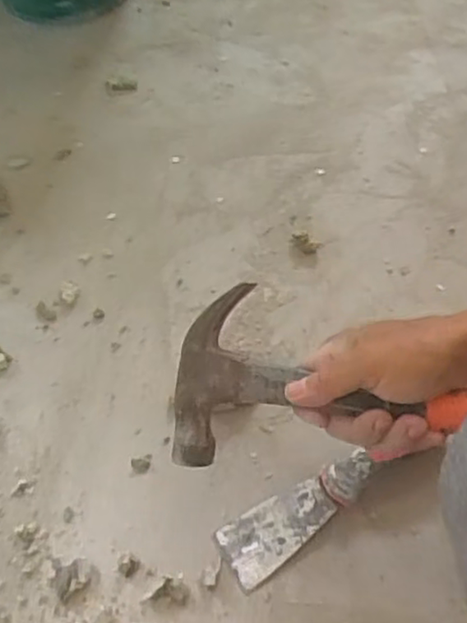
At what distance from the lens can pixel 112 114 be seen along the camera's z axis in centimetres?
67.0

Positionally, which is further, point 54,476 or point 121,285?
point 121,285

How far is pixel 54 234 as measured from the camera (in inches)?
24.09

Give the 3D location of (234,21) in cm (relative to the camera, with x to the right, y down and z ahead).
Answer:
(0.1, -32.8, 72.0)

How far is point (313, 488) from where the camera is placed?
50.1 centimetres

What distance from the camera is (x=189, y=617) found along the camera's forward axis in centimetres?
47.5

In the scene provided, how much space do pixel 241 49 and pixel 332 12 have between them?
4.80 inches

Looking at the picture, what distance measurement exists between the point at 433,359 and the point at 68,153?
0.436 meters

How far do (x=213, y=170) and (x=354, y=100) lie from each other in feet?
0.576

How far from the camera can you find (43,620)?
47.8 cm

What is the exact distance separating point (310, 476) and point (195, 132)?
0.359 metres

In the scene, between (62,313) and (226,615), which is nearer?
(226,615)

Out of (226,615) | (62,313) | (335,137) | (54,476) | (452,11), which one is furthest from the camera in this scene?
(452,11)

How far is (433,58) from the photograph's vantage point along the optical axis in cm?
70.0

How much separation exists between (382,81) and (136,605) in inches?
21.90

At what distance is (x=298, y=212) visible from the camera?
61.5 centimetres

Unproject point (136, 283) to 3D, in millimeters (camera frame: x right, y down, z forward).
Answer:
(-89, -26, 593)

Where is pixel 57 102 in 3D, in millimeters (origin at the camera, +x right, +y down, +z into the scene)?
(-185, -220, 674)

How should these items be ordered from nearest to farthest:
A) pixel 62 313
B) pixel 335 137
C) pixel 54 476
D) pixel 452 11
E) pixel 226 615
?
pixel 226 615 < pixel 54 476 < pixel 62 313 < pixel 335 137 < pixel 452 11

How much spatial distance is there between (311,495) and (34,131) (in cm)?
44.7

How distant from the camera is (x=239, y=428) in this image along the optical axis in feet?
1.737

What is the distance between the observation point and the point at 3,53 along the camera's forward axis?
2.268ft

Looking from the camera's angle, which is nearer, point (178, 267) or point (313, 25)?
point (178, 267)
